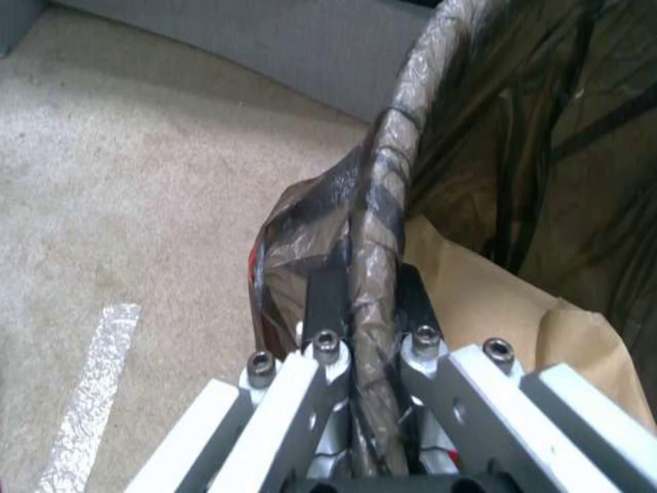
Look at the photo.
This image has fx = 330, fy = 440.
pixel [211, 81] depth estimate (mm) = 631
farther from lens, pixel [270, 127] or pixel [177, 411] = pixel [270, 127]
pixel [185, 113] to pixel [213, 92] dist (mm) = 62
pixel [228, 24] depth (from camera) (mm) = 602
